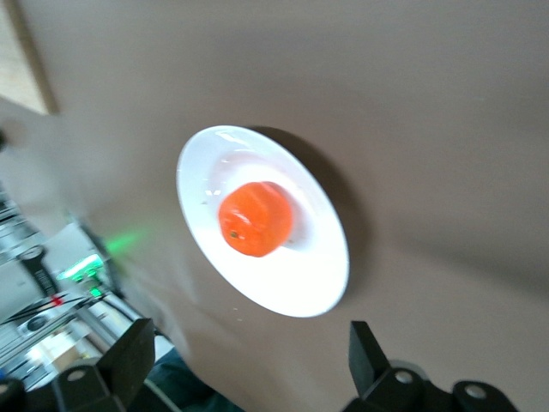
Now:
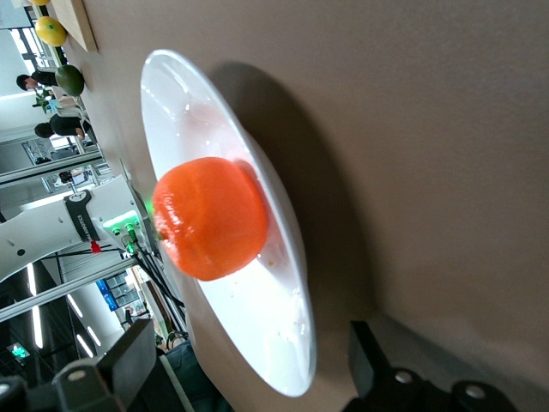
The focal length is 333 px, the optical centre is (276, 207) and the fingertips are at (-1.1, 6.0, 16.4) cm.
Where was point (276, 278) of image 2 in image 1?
[297, 250]
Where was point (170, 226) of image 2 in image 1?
[242, 226]
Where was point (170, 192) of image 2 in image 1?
[237, 206]
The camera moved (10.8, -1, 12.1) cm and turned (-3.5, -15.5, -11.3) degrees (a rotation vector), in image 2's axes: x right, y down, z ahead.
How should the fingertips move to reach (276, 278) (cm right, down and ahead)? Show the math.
In image 1: (297, 250)
Lens distortion: small
Corrected for the turn = (297, 250) rotated by (3.5, 15.5, 11.3) degrees = (383, 244)
Parallax in x = 383 - 276 = 107 px
Pixels from centre = 383 - 276 = 107 px
Depth = (focal length · move right - pixels from centre · move ahead) / parallax = (333 · 10.8 - 107 · 12.1) / 107 = (3596.4 - 1294.7) / 107 = 2301.7 / 107 = 21.5 cm
Right of the camera = (x - centre x) · depth / focal length = (276 - 276) · 21.5 / 333 = 0.0 cm
Down from the camera = (y - centre y) · depth / focal length = (278 - 207) · 21.5 / 333 = 4.6 cm
From the fingertips = (right, down, depth) - fingertips = (0.0, 4.6, 21.5) - (-1.1, 6.0, 16.4) = (1.1, -1.4, 5.1) cm
If I closed now, would that point be between the fingertips? no
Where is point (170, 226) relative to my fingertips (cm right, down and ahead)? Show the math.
In image 1: (242, 226)
Lens distortion: small
Corrected for the turn = (242, 226) rotated by (3.5, 15.5, 11.3) degrees = (331, 208)
Parallax in x = 331 - 170 = 161 px
Pixels from centre = 331 - 276 = 55 px
Depth = (focal length · move right - pixels from centre · move ahead) / parallax = (333 · 10.8 - 55 · 12.1) / 161 = (3596.4 - 665.5) / 161 = 2930.9 / 161 = 18.2 cm
Right of the camera = (x - centre x) · depth / focal length = (170 - 276) · 18.2 / 333 = -5.8 cm
Down from the camera = (y - centre y) · depth / focal length = (226 - 207) · 18.2 / 333 = 1.0 cm
From the fingertips = (right, down, depth) - fingertips = (-5.8, 1.0, 18.2) - (-1.1, 6.0, 16.4) = (-4.7, -5.0, 1.8) cm
If I closed now, would that point be between the fingertips? no
